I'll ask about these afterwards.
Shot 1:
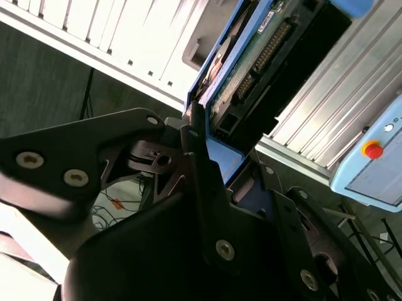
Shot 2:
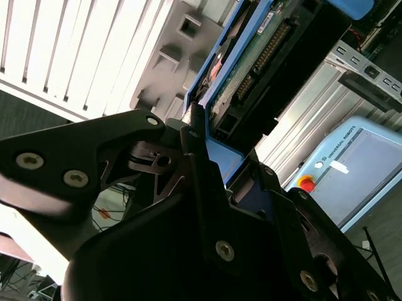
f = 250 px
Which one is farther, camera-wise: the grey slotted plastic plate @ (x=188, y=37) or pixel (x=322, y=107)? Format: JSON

{"answer": "pixel (x=322, y=107)"}

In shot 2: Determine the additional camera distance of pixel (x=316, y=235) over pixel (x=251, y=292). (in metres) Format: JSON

{"answer_m": 0.041}

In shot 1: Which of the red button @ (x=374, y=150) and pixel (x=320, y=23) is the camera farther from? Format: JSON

{"answer": "red button @ (x=374, y=150)"}

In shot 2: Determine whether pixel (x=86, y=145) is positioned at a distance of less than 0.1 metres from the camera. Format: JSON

{"answer": true}

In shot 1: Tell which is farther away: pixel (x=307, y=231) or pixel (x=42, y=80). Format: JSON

{"answer": "pixel (x=42, y=80)"}

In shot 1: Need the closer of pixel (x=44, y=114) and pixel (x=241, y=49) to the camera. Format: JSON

{"answer": "pixel (x=241, y=49)"}

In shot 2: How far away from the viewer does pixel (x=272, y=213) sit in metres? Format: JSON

{"answer_m": 0.094}

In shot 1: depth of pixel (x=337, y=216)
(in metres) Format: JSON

{"answer_m": 1.610}

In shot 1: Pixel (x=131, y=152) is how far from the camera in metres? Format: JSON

{"answer_m": 0.103}

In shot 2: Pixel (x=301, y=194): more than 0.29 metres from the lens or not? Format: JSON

{"answer": false}

